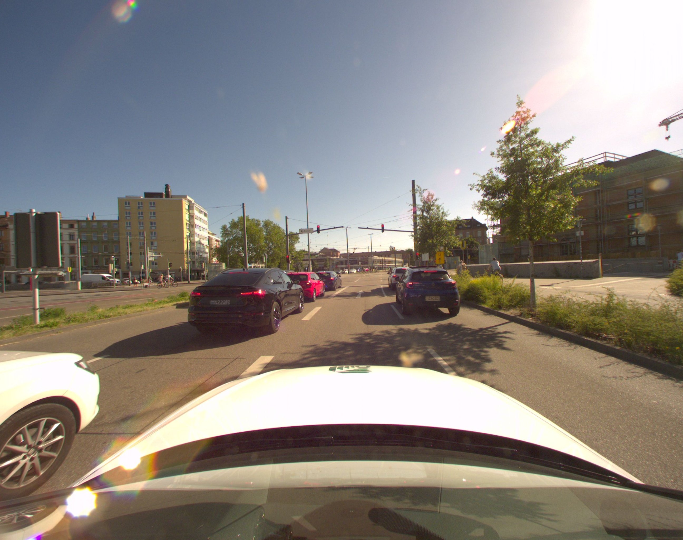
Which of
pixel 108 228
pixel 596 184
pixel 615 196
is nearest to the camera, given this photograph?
pixel 596 184

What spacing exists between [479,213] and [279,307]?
7560mm

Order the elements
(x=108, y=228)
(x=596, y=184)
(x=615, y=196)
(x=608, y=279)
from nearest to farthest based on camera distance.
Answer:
1. (x=596, y=184)
2. (x=608, y=279)
3. (x=615, y=196)
4. (x=108, y=228)

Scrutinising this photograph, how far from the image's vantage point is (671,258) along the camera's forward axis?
24592 millimetres

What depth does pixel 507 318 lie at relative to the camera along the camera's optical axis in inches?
290

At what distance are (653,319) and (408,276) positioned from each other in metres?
5.31

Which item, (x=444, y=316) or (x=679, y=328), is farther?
(x=444, y=316)

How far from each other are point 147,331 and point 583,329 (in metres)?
10.1

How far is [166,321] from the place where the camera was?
7.78 m

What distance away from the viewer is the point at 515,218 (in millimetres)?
7643

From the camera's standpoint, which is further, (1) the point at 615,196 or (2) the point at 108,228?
(2) the point at 108,228

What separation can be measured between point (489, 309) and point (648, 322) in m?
4.25

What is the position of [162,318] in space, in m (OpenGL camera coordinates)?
(-6.09, -1.62, -8.47)

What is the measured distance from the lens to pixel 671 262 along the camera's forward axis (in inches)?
955

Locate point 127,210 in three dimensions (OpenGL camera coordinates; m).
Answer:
(-58.55, 15.22, -68.54)

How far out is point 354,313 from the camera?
8.69 m

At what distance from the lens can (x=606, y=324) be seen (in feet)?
16.4

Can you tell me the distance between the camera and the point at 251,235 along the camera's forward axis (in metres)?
76.4

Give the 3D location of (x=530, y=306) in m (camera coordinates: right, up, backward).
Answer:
(5.28, -1.07, -7.32)

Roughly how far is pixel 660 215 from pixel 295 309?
40913 mm

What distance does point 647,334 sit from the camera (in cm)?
413

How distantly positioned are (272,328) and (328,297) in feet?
25.2
